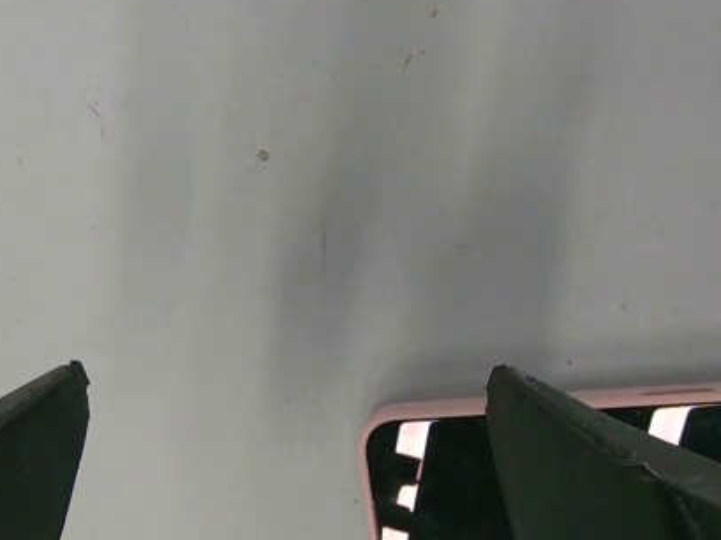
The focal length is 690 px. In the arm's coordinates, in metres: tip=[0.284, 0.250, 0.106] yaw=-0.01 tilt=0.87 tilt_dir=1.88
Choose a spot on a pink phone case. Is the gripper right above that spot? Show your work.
Pink phone case: at (434, 408)
Spot straight below the gripper: (384, 333)
Gap right in the picture ≈ 0.018 m
Gap up in the picture ≈ -0.024 m
Picture right, in the arm's axes = (cos(yaw), sin(yaw)) = (cos(-0.01), sin(-0.01)) = (1.000, -0.010)
Picture up, in the arm's axes = (-sin(yaw), cos(yaw)) = (0.010, 1.000)
Move = gap right · picture right + gap up · picture up = 0.018 · (1.000, -0.010) + (-0.024) · (0.010, 1.000) = (0.018, -0.024) m
Target = tip + move = (0.284, 0.250) + (0.018, -0.024) = (0.302, 0.226) m
Distance to move = √(0.018² + (-0.024)²) = 0.030 m
Lined up (within 0.02 m)? 0.030 ≥ 0.02, so no
